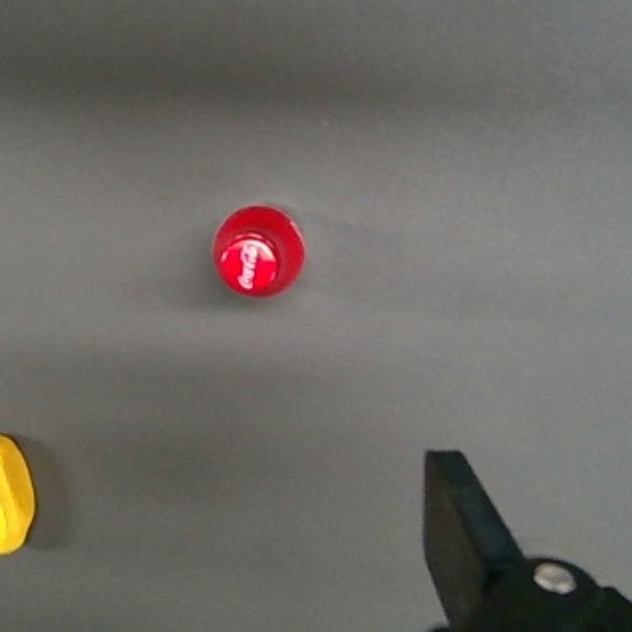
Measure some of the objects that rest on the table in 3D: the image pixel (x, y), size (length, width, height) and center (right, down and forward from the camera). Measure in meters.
- red bottle cap: [259, 251]; [0.043, 0.041, 0.175]; [-0.030, -0.041, 0.443] m

